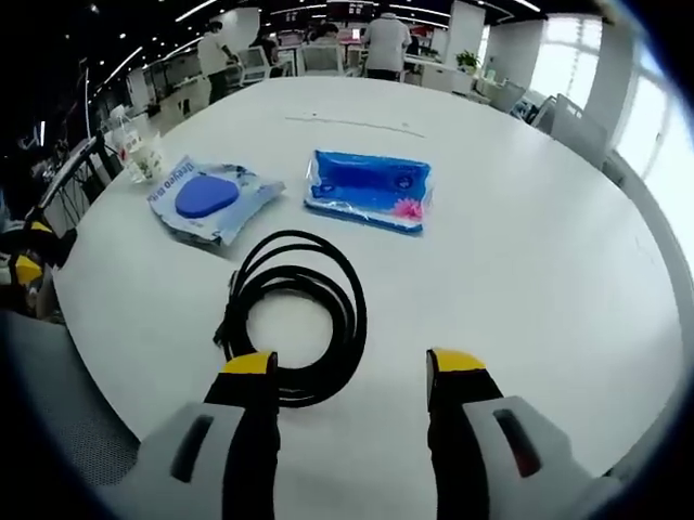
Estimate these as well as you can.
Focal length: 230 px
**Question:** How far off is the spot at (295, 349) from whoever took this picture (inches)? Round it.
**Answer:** 6 in.

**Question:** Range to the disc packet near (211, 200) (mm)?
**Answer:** 236 mm.

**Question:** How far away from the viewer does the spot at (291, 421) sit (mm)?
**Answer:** 122 mm.

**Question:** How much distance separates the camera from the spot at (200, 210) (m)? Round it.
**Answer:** 0.23 m.

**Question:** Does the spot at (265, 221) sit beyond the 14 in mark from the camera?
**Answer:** No.

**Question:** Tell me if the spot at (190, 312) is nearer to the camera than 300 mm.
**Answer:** Yes.

